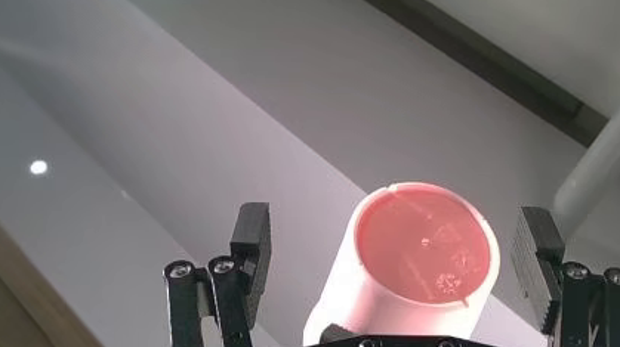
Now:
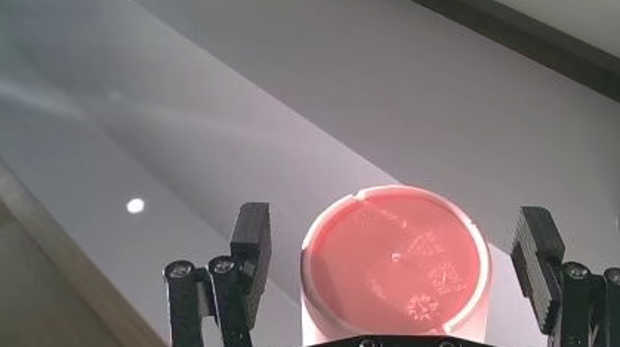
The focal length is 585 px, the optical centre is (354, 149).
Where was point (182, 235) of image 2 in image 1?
[100, 204]
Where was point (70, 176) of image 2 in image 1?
out of view
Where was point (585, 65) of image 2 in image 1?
[514, 80]
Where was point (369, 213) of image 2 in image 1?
[400, 204]
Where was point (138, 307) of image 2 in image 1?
[47, 274]
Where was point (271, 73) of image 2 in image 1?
[220, 51]
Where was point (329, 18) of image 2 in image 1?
[279, 4]
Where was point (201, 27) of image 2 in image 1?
out of view
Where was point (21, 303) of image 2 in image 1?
out of view
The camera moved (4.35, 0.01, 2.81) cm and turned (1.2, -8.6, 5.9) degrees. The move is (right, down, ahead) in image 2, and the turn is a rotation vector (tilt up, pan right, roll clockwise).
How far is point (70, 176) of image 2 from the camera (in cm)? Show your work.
Match in image 1: out of view, so can't triangulate
Depth by eye: about 144.9 cm
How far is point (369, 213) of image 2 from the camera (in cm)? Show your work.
Match in image 1: (400, 204)
Lens distortion: small
With the camera's turn undone = (400, 204) rotated by (-1.2, 8.6, -5.9) degrees = (496, 208)
Parallax in x = 496 - 369 = 127 px
Pixels from centre = 496 - 354 = 142 px
Depth = (focal length * move right - pixels from centre * move ahead) / parallax = (585 * 4.35 - 142 * 2.81) / 127 = (2544.75 - 399.02) / 127 = 2145.73 / 127 = 16.9 cm
